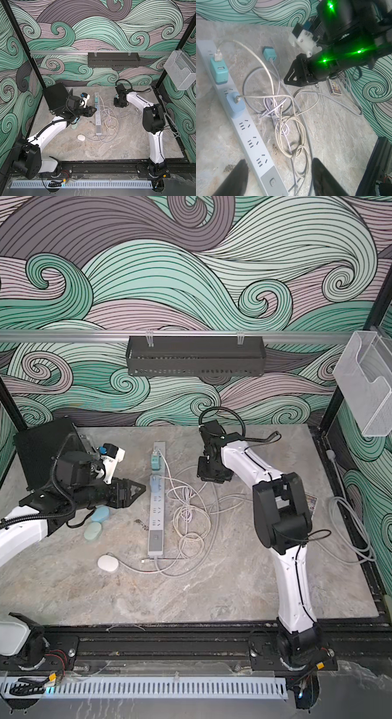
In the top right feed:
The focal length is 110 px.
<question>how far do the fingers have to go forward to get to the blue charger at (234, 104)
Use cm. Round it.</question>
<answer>approx. 14cm</answer>
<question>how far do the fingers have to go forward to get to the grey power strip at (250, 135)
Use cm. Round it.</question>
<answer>approx. 13cm</answer>
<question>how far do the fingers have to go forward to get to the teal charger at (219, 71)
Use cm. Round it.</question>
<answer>approx. 17cm</answer>
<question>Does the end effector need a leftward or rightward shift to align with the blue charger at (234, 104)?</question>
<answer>left</answer>
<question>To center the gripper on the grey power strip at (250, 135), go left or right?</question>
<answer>left</answer>
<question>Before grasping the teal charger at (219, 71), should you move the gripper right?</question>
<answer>no</answer>
